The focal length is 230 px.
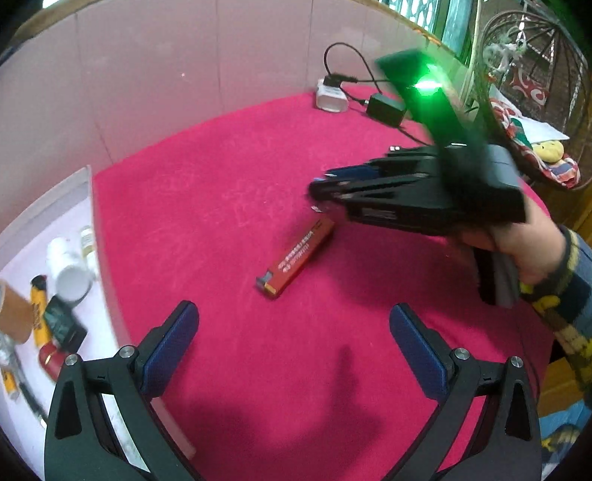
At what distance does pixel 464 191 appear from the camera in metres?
0.094

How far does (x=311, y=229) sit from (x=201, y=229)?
0.310ft

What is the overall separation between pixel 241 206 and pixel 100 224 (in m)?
0.156

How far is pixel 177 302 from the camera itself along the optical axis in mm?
148

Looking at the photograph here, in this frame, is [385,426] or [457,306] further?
[457,306]

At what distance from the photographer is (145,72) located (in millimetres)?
193

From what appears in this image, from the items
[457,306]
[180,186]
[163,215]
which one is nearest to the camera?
[457,306]

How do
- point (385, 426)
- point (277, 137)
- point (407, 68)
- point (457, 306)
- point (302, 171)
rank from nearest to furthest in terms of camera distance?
point (407, 68), point (385, 426), point (457, 306), point (302, 171), point (277, 137)

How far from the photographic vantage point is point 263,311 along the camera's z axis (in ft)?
0.499

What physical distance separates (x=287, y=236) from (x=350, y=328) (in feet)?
0.292

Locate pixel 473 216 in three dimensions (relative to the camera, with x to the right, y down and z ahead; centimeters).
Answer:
(9.5, -1.3, 9.6)

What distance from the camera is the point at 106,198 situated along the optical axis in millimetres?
202

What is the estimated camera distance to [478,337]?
14.3 centimetres

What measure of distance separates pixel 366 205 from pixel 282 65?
36.8 centimetres

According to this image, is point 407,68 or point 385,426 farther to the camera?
point 385,426

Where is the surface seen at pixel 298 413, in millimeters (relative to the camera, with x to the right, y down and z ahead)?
(2, 106, 112)

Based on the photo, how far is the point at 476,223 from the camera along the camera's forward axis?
99 mm

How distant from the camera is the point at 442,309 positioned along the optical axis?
159mm

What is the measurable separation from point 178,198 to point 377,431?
10.30 inches

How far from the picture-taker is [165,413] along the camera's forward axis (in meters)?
0.097

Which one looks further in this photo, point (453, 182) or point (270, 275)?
point (270, 275)

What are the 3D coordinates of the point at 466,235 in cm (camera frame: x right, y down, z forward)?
(10.0, -0.3, 10.9)

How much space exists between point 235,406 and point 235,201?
0.565ft
